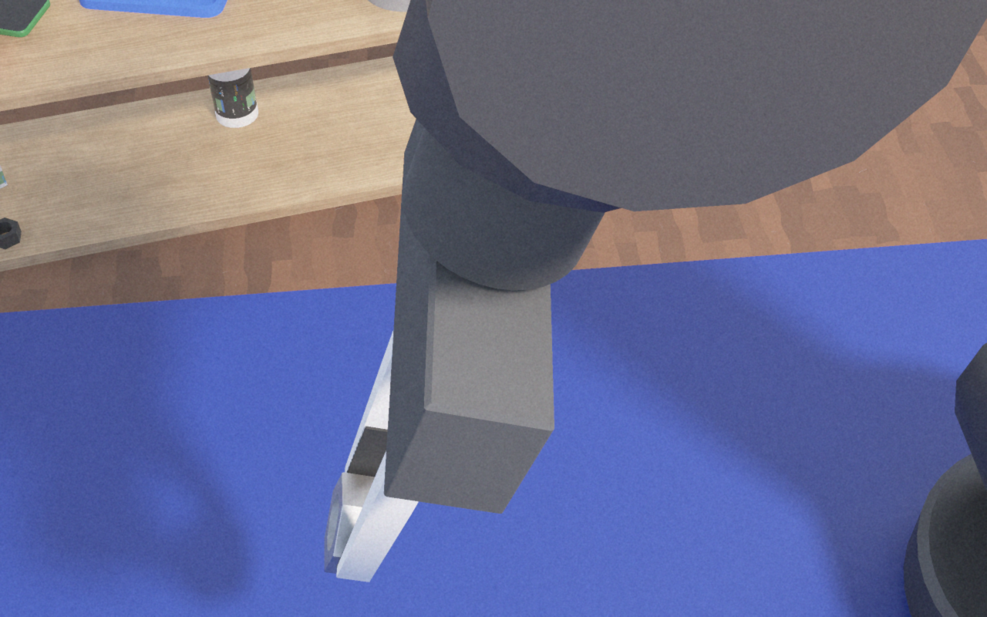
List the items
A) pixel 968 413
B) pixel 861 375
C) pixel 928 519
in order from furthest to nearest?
pixel 861 375 → pixel 928 519 → pixel 968 413

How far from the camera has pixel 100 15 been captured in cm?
150.9

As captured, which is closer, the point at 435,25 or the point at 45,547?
the point at 435,25

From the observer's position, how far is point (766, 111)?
0.840 ft

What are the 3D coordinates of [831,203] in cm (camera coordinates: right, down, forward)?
(41.1, -12.8, 165.2)

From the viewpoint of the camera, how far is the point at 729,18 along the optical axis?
0.784 feet

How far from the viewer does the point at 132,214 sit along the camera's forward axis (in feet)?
5.34

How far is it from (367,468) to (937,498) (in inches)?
10.25

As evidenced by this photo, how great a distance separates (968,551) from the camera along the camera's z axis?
1.895 ft

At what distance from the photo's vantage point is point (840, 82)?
0.829 ft

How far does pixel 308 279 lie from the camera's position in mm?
1575

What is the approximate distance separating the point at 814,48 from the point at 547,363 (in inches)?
4.76

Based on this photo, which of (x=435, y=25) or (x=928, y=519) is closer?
(x=435, y=25)

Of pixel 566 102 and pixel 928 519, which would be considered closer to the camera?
pixel 566 102

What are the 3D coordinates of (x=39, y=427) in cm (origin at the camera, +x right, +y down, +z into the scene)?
(-22.3, 5.9, 66.8)

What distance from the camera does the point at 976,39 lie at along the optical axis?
6.104 ft

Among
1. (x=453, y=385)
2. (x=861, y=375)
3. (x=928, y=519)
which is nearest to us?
(x=453, y=385)

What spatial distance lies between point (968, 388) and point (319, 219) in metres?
1.17

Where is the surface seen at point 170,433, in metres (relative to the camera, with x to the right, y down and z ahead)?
(-0.158, 0.061, 0.665)

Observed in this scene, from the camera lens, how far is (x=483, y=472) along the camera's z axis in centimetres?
34.6

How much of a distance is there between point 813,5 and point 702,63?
0.071ft

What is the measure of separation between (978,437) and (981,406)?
1.3cm

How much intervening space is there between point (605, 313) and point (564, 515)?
127 millimetres
